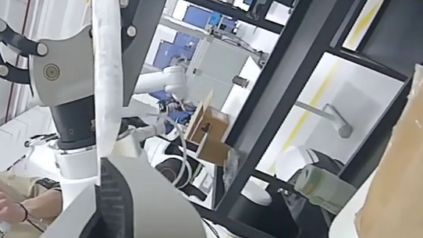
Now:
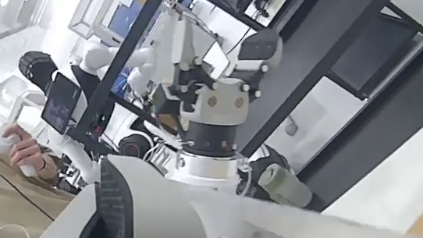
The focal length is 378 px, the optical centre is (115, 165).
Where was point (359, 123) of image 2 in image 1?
[407, 110]
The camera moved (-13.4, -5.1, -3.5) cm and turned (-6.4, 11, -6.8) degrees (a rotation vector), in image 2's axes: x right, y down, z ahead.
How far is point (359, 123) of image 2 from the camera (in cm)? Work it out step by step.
Same point in image 1: (407, 110)
Lens distortion: too large to triangulate
Estimated depth ≈ 107.6 cm
